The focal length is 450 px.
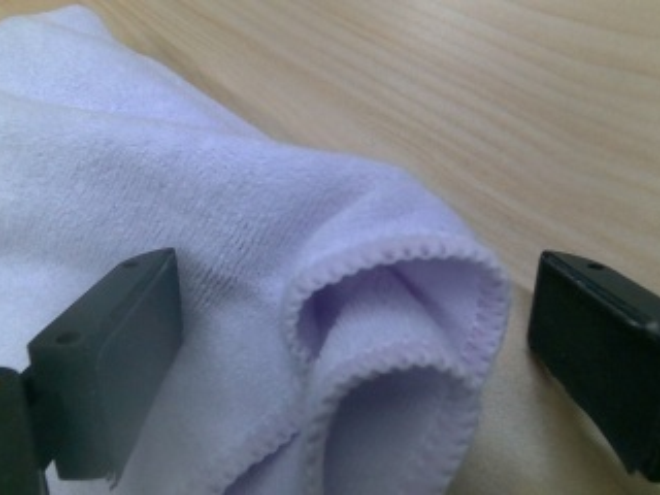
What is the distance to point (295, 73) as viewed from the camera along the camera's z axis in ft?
0.514

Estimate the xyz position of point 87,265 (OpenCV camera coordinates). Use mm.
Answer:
(-63, 5, 115)

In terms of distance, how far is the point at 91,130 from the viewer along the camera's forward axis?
0.377ft

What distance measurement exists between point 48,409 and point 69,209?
2.72 inches

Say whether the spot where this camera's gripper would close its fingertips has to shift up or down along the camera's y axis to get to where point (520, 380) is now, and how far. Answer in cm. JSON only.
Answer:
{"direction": "down", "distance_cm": 2.2}

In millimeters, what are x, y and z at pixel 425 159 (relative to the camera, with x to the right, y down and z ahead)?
(28, -25, 131)

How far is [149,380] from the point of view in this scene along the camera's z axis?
81 millimetres

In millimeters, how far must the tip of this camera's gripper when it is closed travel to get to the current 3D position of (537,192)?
54

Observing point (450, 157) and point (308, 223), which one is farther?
point (450, 157)

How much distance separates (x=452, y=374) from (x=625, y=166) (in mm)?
83

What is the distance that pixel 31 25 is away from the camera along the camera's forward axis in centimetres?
16.1

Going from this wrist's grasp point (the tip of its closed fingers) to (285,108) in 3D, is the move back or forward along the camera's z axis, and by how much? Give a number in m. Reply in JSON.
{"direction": "forward", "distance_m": 0.038}

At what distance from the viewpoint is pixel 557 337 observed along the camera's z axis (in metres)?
0.082

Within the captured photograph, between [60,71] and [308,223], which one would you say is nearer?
[308,223]

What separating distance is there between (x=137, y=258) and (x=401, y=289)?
0.054 m

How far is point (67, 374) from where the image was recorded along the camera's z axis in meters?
0.061

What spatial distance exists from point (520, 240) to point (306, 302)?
61mm

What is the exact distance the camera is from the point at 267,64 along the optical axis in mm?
162

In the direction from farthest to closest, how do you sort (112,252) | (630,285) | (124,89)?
(124,89) > (112,252) > (630,285)

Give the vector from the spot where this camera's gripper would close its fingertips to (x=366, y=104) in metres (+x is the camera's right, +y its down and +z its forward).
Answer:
(0.006, -0.053, 0.032)

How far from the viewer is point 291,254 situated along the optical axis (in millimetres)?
97

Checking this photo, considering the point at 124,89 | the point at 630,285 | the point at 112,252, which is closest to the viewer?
the point at 630,285

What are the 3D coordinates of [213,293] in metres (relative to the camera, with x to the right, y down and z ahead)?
(-0.026, 0.011, 0.101)

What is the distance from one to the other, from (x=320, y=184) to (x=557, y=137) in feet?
0.245

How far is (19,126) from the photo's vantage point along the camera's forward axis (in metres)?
0.124

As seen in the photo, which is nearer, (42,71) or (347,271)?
(347,271)

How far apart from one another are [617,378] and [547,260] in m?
0.024
